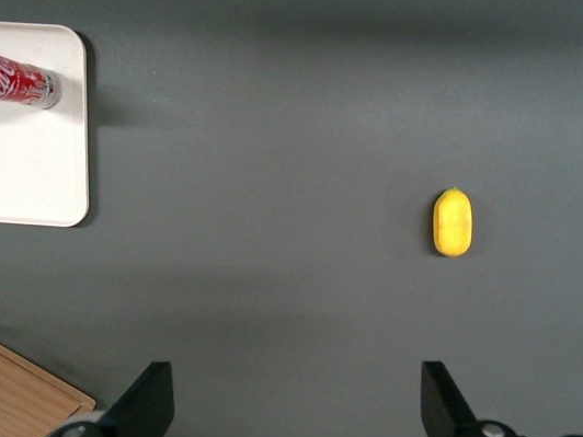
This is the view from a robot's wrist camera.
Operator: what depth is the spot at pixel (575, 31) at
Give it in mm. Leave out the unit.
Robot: 513
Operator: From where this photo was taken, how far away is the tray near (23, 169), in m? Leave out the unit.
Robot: 0.609
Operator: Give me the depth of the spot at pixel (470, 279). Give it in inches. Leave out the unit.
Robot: 22.3
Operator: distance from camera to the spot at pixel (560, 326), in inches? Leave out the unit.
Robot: 22.1
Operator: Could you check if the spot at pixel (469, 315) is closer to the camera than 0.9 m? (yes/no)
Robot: yes
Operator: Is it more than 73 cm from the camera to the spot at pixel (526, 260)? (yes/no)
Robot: no
